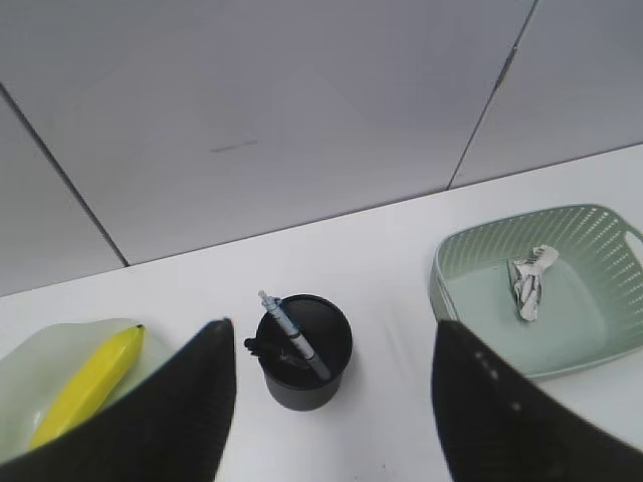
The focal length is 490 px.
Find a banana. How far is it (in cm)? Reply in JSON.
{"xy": [87, 389], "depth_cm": 44.2}
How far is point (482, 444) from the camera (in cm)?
8.7
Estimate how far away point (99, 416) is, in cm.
7.8
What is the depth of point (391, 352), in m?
0.513
